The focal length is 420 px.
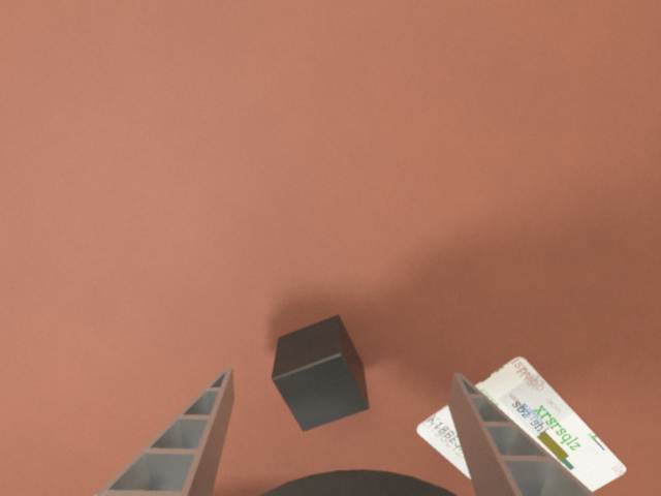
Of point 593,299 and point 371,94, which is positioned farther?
point 593,299

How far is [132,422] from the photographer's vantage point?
0.17m

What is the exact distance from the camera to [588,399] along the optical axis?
0.569 feet

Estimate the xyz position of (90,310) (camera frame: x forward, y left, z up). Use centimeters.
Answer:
(15.4, 8.8, -2.3)

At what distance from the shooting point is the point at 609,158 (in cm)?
13.7

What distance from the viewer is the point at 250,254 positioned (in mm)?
147

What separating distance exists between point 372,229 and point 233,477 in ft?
0.42

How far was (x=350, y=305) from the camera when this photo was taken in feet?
0.51

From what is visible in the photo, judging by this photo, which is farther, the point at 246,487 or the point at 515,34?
the point at 246,487

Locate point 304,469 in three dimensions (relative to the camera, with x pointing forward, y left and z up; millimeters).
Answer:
(185, 12, -98)

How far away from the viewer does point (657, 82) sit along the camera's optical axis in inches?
5.06

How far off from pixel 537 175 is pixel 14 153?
0.17m

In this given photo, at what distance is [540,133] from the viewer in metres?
0.13

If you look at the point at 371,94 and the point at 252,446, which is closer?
the point at 371,94

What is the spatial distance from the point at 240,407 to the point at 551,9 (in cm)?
17.5

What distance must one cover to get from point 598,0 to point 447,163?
60 millimetres

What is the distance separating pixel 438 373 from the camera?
0.549 ft
